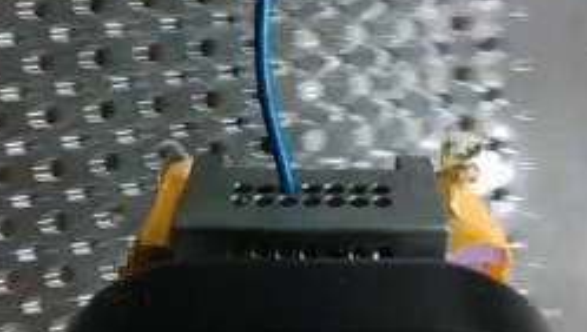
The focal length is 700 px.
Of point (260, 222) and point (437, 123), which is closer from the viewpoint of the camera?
point (260, 222)

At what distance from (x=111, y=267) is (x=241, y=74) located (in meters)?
0.09

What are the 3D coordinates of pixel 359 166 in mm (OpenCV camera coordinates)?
(26, 0, 278)

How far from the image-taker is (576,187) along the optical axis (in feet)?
0.94

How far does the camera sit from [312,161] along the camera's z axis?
0.28m

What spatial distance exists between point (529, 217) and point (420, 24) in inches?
3.53

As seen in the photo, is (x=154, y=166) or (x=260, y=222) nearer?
(x=260, y=222)

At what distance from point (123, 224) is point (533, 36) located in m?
0.18

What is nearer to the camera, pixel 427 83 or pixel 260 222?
pixel 260 222

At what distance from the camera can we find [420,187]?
0.384ft

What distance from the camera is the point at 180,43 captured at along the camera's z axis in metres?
0.27

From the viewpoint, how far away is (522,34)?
280 millimetres

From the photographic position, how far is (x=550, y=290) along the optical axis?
0.29 metres

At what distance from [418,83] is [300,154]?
0.180 feet

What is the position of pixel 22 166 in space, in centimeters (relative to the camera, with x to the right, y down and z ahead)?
(-10.2, 0.0, 26.9)

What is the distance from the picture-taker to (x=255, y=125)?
0.28 metres

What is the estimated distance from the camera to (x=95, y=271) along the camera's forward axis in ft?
0.90
